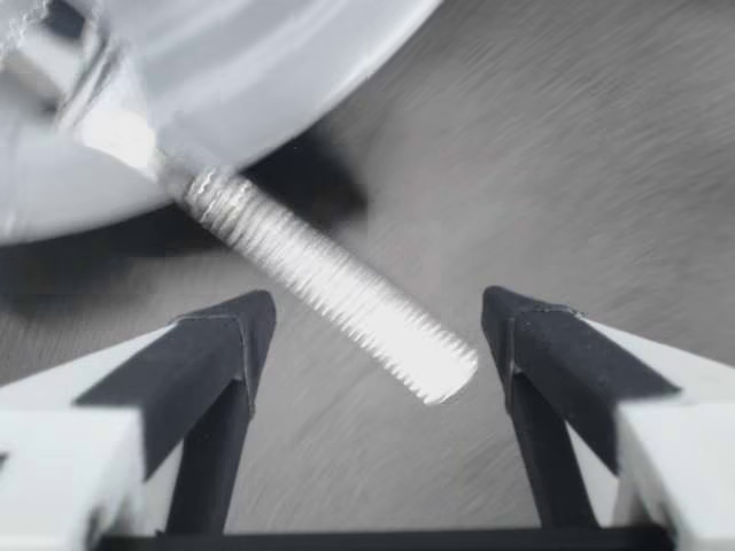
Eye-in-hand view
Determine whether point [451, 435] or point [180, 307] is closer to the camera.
point [180, 307]
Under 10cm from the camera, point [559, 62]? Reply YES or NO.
NO
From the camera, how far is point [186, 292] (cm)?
18.9cm
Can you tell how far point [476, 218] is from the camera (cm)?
19.8cm
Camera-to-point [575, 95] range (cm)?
19.6cm
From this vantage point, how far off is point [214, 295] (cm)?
19.0cm
